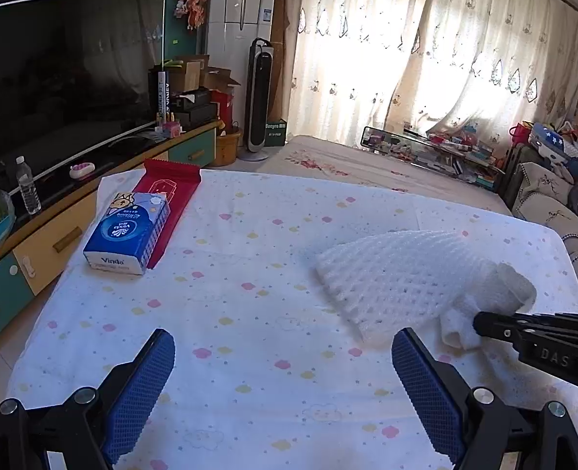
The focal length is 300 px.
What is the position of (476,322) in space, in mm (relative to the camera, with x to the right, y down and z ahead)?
(139, 62, 182)

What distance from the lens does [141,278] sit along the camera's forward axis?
0.690 ft

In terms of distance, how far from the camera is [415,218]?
30.7 centimetres

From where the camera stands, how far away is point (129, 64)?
130.1cm

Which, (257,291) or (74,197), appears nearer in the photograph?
(257,291)

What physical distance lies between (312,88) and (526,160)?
191.6 centimetres

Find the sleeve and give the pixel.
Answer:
(399, 275)

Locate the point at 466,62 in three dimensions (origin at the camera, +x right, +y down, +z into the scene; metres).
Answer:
(1.524, -1.508, 1.931)

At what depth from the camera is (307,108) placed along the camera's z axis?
258.8 centimetres

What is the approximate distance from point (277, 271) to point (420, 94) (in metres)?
2.690

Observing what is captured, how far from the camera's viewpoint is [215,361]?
0.164m

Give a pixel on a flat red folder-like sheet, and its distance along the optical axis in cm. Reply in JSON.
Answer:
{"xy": [174, 200], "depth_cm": 27.7}

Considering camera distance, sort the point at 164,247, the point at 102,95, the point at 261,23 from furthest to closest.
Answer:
the point at 261,23 → the point at 102,95 → the point at 164,247

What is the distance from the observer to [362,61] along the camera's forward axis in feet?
7.364

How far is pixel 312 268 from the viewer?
0.243 meters

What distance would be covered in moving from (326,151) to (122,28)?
63.42 inches

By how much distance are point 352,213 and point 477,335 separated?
17.0 centimetres

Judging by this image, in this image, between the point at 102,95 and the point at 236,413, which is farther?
the point at 102,95

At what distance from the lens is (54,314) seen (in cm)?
16.6

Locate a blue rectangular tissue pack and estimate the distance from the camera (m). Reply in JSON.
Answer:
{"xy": [129, 238], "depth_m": 0.208}
